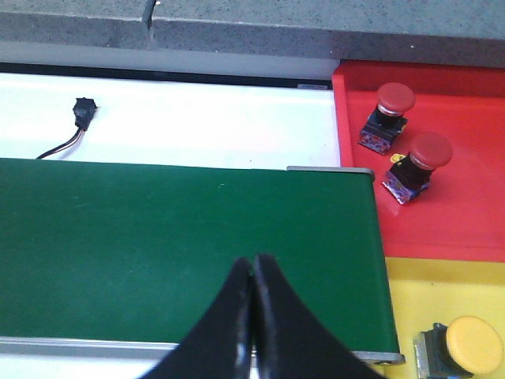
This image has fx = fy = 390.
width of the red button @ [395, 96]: 0.037 meters
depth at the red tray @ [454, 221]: 0.396 meters
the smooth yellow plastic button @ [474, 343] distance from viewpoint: 0.265 meters
